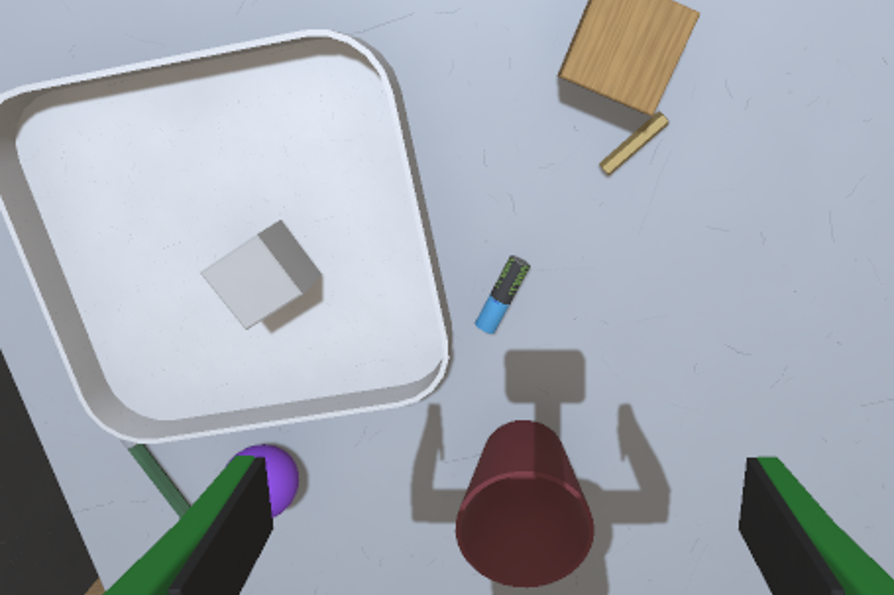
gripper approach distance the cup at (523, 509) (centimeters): 26
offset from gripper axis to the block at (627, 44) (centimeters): right by 6, up by 10
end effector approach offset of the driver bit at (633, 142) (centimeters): 27
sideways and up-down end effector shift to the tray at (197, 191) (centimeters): left by 19, up by 2
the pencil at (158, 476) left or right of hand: left
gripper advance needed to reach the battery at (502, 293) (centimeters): 26
